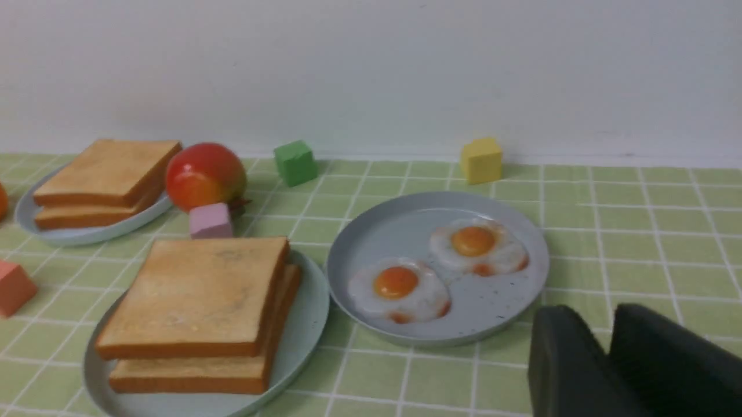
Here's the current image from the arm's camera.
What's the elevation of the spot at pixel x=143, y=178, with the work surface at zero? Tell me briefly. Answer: Its height is 1.4 in.
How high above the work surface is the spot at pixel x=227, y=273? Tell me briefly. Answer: It's 1.7 in up.
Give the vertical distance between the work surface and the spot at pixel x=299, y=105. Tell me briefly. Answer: Its height is 2.5 in.
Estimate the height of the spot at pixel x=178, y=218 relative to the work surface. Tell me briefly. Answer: It's 0.0 in up.
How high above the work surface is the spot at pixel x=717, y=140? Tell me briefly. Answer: It's 0.7 in up.
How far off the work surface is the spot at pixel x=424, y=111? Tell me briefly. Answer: It's 2.1 in up.
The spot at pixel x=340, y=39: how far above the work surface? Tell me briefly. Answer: It's 5.4 in up.
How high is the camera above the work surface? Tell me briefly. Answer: The camera is at 12.4 in.
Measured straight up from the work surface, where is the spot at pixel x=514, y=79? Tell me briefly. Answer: It's 3.5 in up.
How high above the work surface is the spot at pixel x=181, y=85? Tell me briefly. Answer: Its height is 3.5 in.
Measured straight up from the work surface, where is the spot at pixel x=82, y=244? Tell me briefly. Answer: It's 0.0 in up.
